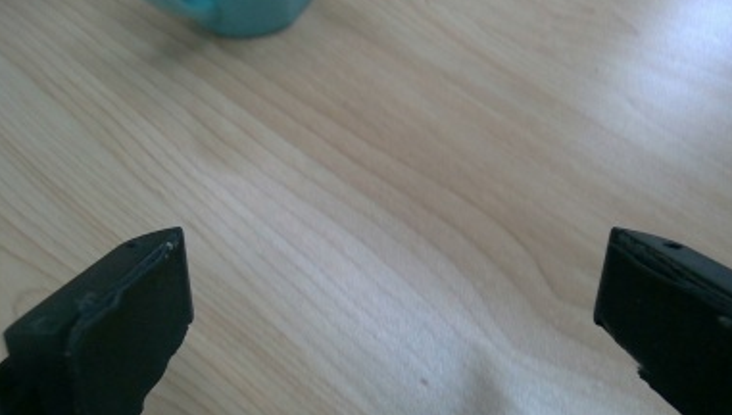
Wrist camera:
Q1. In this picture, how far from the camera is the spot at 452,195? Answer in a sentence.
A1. Seen from the camera, the spot at 452,195 lies at a depth of 171 mm.

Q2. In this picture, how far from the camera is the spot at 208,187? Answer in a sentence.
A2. Seen from the camera, the spot at 208,187 lies at a depth of 171 mm.

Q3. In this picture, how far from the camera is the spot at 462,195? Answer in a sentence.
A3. Seen from the camera, the spot at 462,195 lies at a depth of 171 mm.

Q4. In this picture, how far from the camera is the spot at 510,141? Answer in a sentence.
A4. Seen from the camera, the spot at 510,141 lies at a depth of 186 mm.

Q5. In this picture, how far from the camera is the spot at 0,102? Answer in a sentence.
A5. Seen from the camera, the spot at 0,102 lies at a depth of 192 mm.

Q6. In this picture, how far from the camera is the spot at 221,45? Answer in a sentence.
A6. Seen from the camera, the spot at 221,45 lies at a depth of 215 mm.

